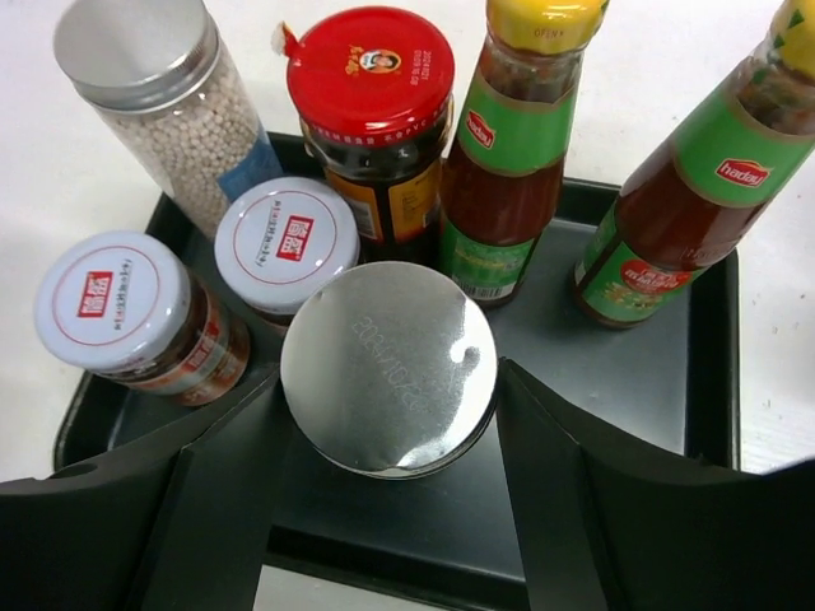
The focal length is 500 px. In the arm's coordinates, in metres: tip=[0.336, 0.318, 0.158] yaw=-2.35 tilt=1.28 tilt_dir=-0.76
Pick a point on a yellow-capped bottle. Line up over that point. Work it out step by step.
Yellow-capped bottle: at (502, 178)
Where the gripper would land: (392, 374)
Offset right in the picture ≈ 0.039 m
Offset up in the picture ≈ 0.075 m
Picture right, in the arm's axes = (cos(yaw), sin(yaw)) = (cos(-2.35), sin(-2.35)) = (-0.703, -0.711)
Picture up, in the arm's axes = (-sin(yaw), cos(yaw)) = (0.711, -0.703)
Move = offset right * picture right + offset up * picture up = 0.039 * (-0.703, -0.711) + 0.075 * (0.711, -0.703) = (0.026, -0.080) m
Goal = tip + move = (0.336, 0.318) + (0.026, -0.080) = (0.362, 0.238) m
Distance to move = sqrt(0.026^2 + (-0.080)^2) = 0.084 m
Lined up before moving (within 0.02 m)? 0.084 >= 0.02, so no
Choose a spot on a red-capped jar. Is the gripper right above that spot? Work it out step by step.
Red-capped jar: at (369, 75)
Where the gripper would land: (392, 374)
Offset right in the picture ≈ -0.008 m
Offset up in the picture ≈ 0.115 m
Picture right, in the arm's axes = (cos(yaw), sin(yaw)) = (cos(-2.35), sin(-2.35)) = (-0.703, -0.711)
Picture up, in the arm's axes = (-sin(yaw), cos(yaw)) = (0.711, -0.703)
Move = offset right * picture right + offset up * picture up = -0.008 * (-0.703, -0.711) + 0.115 * (0.711, -0.703) = (0.087, -0.075) m
Goal = tip + move = (0.336, 0.318) + (0.087, -0.075) = (0.423, 0.243) m
Distance to move = sqrt(0.087^2 + (-0.075)^2) = 0.115 m
Lined up (within 0.02 m)? 0.115 >= 0.02, so no
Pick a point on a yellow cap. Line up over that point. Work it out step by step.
Yellow cap: at (541, 26)
Where the gripper would land: (392, 374)
Offset right in the picture ≈ 0.043 m
Offset up in the picture ≈ 0.078 m
Picture right, in the arm's axes = (cos(yaw), sin(yaw)) = (cos(-2.35), sin(-2.35)) = (-0.703, -0.711)
Picture up, in the arm's axes = (-sin(yaw), cos(yaw)) = (0.711, -0.703)
Move = offset right * picture right + offset up * picture up = 0.043 * (-0.703, -0.711) + 0.078 * (0.711, -0.703) = (0.025, -0.085) m
Goal = tip + move = (0.336, 0.318) + (0.025, -0.085) = (0.361, 0.233) m
Distance to move = sqrt(0.025^2 + (-0.085)^2) = 0.089 m
Lined up before moving (within 0.02 m)? 0.089 >= 0.02, so no
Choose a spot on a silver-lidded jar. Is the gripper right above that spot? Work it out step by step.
Silver-lidded jar: at (150, 64)
Where the gripper would land: (392, 374)
Offset right in the picture ≈ -0.086 m
Offset up in the picture ≈ 0.111 m
Picture right, in the arm's axes = (cos(yaw), sin(yaw)) = (cos(-2.35), sin(-2.35)) = (-0.703, -0.711)
Picture up, in the arm's axes = (-sin(yaw), cos(yaw)) = (0.711, -0.703)
Move = offset right * picture right + offset up * picture up = -0.086 * (-0.703, -0.711) + 0.111 * (0.711, -0.703) = (0.139, -0.017) m
Goal = tip + move = (0.336, 0.318) + (0.139, -0.017) = (0.475, 0.301) m
Distance to move = sqrt(0.139^2 + (-0.017)^2) = 0.140 m
Lined up (within 0.02 m)? 0.140 >= 0.02, so no
